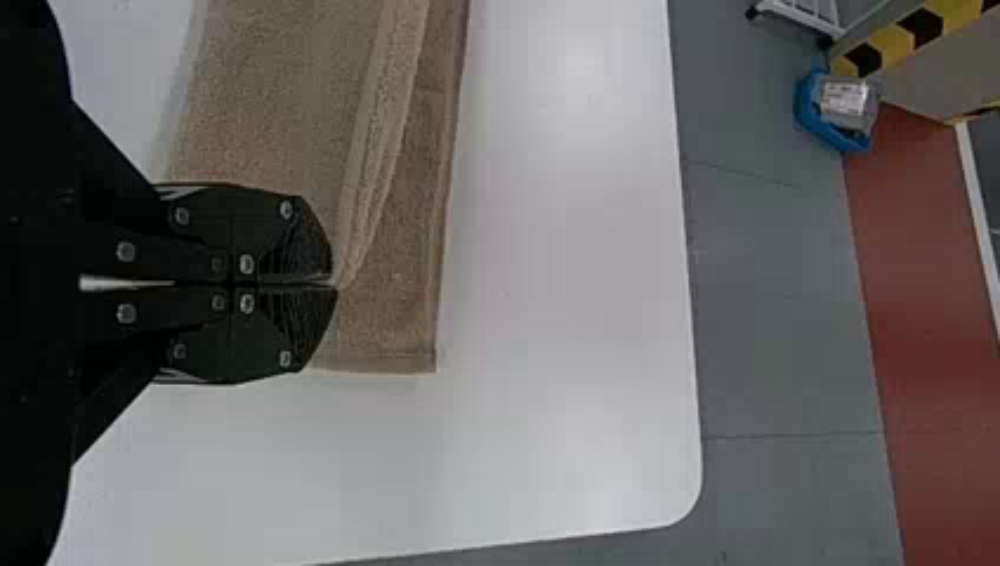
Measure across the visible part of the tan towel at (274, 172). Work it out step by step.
True size ~ 16.0 cm
Edges: (168, 163), (447, 189)
Size in pixels = sqrt((447 - 168)**2 + (189 - 163)**2) = 280 px
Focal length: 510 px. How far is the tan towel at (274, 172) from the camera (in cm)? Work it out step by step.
Depth = focal length * true size / size in pixels = 510 * 16.0 / 280 = 29.1 cm
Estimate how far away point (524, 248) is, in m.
0.36
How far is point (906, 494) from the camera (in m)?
1.68
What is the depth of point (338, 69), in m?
0.32
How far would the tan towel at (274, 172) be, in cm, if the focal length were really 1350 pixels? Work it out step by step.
Depth = focal length * true size / size in pixels = 1350 * 16.0 / 280 = 77.1 cm
